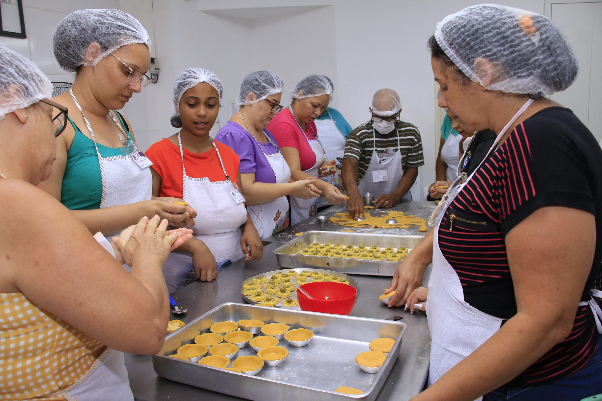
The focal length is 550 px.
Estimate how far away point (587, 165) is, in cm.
89.1
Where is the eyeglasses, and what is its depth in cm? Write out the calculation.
Pixel: (135, 75)
Opposite edges: (111, 53), (147, 85)
Size in the image = √((147 − 111)² + (85 − 53)²) = 48 px
Actual size ≈ 12.8 cm
Distance from the camera = focal length × actual size / size in the image = 550 × 12.8 / 48 = 146.7 cm
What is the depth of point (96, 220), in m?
1.317
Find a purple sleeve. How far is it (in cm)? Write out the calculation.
Pixel: (239, 145)
Opposite edges: (225, 125), (256, 171)
Size in the image = √((256 − 225)² + (171 − 125)²) = 55 px
Actual size ≈ 21.2 cm
Distance from the camera = focal length × actual size / size in the image = 550 × 21.2 / 55 = 212.0 cm
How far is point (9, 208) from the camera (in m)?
0.831
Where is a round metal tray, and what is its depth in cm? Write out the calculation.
Pixel: (293, 281)
Opposite edges: (240, 291), (350, 276)
Size in the image = √((350 − 240)² + (291 − 276)²) = 111 px
Actual size ≈ 29.5 cm
Distance from the camera = focal length × actual size / size in the image = 550 × 29.5 / 111 = 146.2 cm
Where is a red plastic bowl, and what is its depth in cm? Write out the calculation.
Pixel: (327, 297)
Opposite edges: (297, 296), (354, 298)
Size in the image = √((354 − 297)² + (298 − 296)²) = 57 px
Actual size ≈ 13.9 cm
Distance from the camera = focal length × actual size / size in the image = 550 × 13.9 / 57 = 134.1 cm
